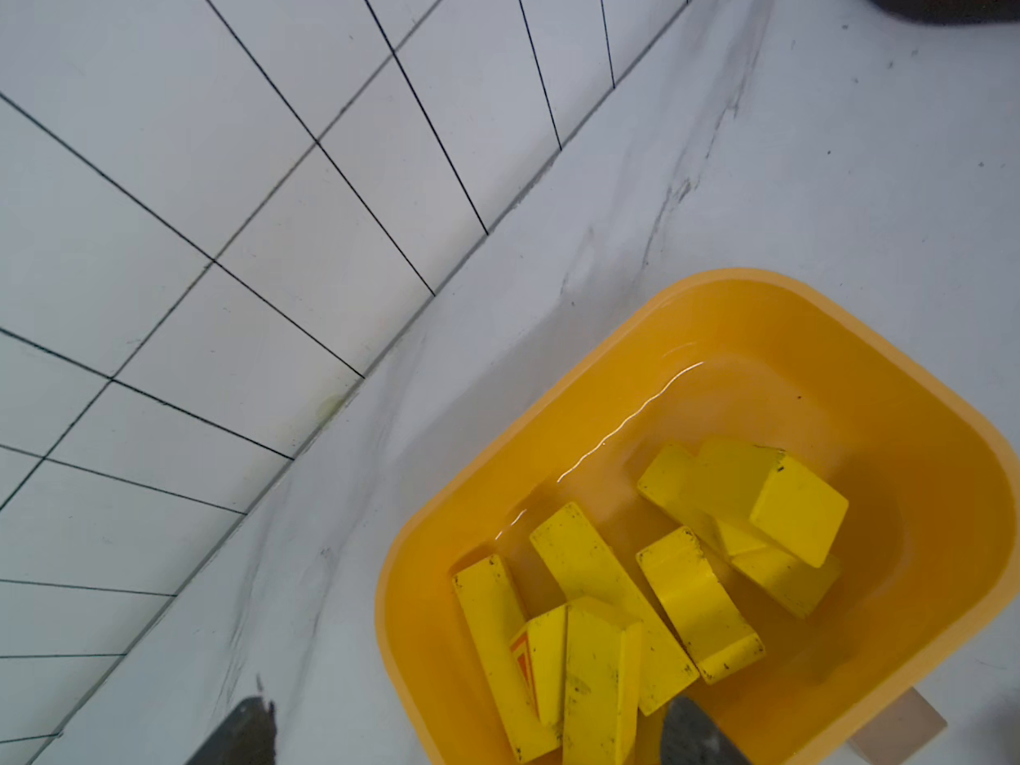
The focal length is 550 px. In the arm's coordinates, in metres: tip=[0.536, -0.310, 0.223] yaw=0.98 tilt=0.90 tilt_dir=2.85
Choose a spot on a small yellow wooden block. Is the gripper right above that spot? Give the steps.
Small yellow wooden block: pixel (602, 631)
Where the gripper would land: (586, 676)
Error right in the picture: about 0.009 m
Error up in the picture: about 0.017 m
Picture right, in the arm's axes = (cos(yaw), sin(yaw)) = (cos(0.98), sin(0.98)) = (0.557, 0.830)
Picture up, in the arm's axes = (-sin(yaw), cos(yaw)) = (-0.830, 0.557)
Move = error right * picture right + error up * picture up = 0.009 * (0.557, 0.830) + 0.017 * (-0.830, 0.557) = (-0.009, 0.017) m
Goal = tip + move = (0.536, -0.310) + (-0.009, 0.017) = (0.527, -0.293) m
Distance to move = sqrt((-0.009)^2 + 0.017^2) = 0.019 m
Lined up (within 0.02 m)? 0.019 < 0.02, so yes
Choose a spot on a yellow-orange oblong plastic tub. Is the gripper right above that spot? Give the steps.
Yellow-orange oblong plastic tub: pixel (744, 356)
Where the gripper would land: (586, 676)
Error right in the picture: about 0.090 m
Error up in the picture: about 0.144 m
Picture right, in the arm's axes = (cos(yaw), sin(yaw)) = (cos(0.98), sin(0.98)) = (0.557, 0.830)
Picture up, in the arm's axes = (-sin(yaw), cos(yaw)) = (-0.830, 0.557)
Move = error right * picture right + error up * picture up = 0.090 * (0.557, 0.830) + 0.144 * (-0.830, 0.557) = (-0.069, 0.155) m
Goal = tip + move = (0.536, -0.310) + (-0.069, 0.155) = (0.467, -0.155) m
Distance to move = sqrt((-0.069)^2 + 0.155^2) = 0.170 m
Lined up (within 0.02 m)? 0.170 >= 0.02, so no
